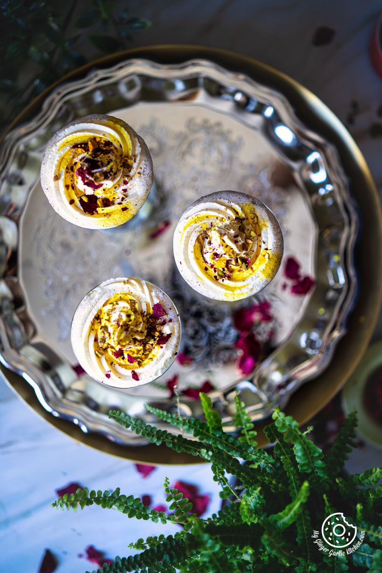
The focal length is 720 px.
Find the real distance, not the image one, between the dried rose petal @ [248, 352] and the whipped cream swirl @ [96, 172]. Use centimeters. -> about 17.8 cm
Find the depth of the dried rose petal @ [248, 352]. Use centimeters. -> about 55.2 cm
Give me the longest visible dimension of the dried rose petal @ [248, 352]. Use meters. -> about 0.032 m
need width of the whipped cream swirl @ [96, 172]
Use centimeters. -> about 7.7 cm
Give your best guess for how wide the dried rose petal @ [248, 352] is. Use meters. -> about 0.020 m
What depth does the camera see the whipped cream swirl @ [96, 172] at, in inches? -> about 19.3 in
